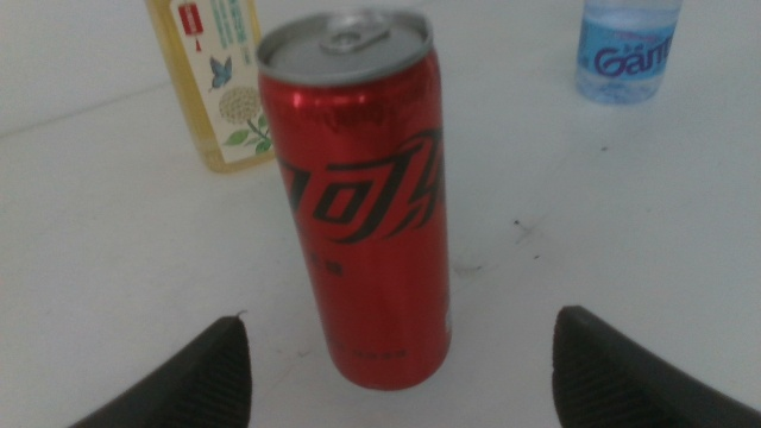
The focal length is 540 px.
The TCP must translate sideways to align with the red soda can at (350,77), by 1.3 centimetres to the left.
Looking down the gripper's axis, the fingertips are behind the red soda can at (350,77) by 5.0 centimetres.
The three-part move needed to put the fingertips on the bottle at (627,25) is 16.3 centimetres to the right, 5.4 centimetres up and 28.5 centimetres forward.
